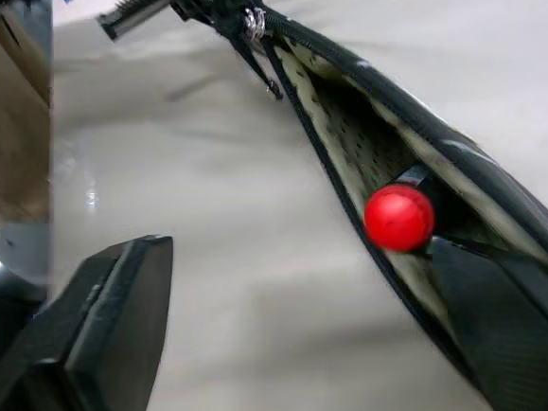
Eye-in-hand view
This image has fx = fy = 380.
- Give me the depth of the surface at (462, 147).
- 9.7 centimeters.
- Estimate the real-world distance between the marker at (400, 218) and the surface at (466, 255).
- 5.3 centimeters.
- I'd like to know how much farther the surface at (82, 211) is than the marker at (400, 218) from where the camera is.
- 9.1 centimeters.
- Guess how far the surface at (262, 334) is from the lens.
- 17.0 centimeters.
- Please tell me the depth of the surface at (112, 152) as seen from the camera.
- 25.0 centimeters.
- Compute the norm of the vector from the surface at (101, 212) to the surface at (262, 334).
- 12.7 centimeters.
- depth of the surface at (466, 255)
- 8.4 centimeters.
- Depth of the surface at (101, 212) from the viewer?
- 22.5 centimeters.
